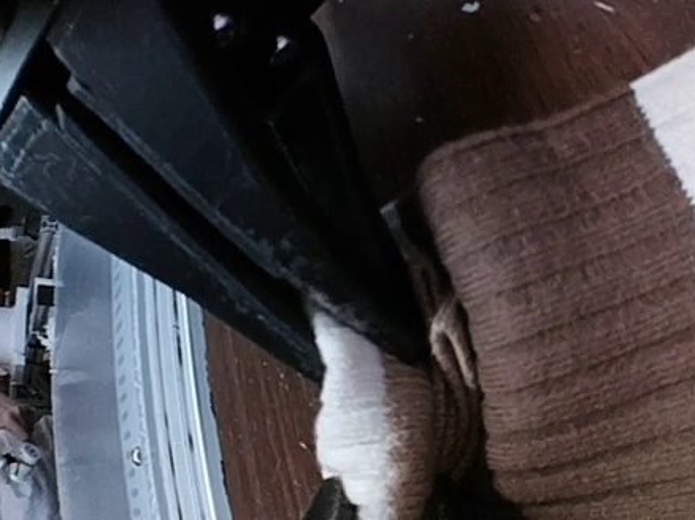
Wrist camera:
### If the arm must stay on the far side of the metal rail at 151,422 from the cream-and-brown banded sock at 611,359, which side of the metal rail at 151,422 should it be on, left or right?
Left

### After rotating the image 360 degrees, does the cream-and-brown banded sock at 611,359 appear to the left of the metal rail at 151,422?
No

